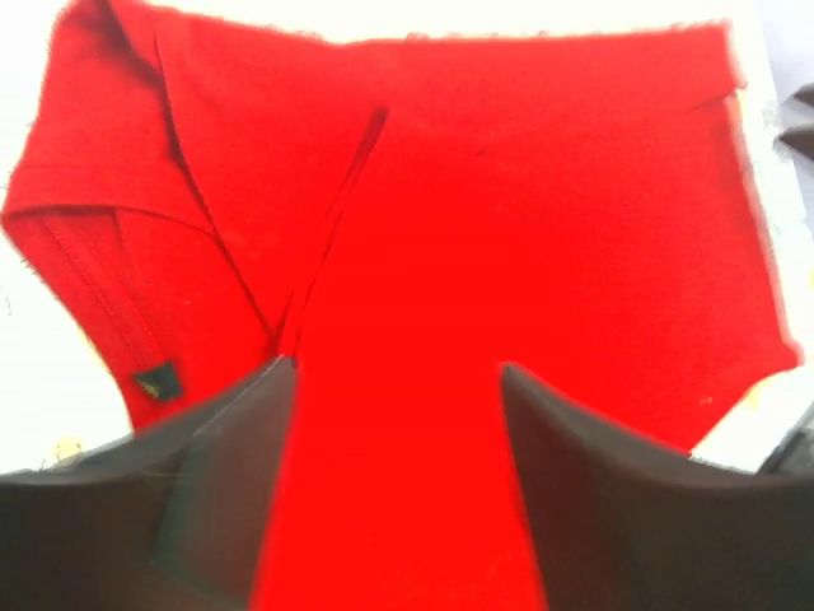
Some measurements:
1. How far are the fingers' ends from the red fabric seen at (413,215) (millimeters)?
159mm
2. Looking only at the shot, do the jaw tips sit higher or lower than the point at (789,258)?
lower
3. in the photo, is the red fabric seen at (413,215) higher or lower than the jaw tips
higher
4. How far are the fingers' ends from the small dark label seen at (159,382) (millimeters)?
121mm
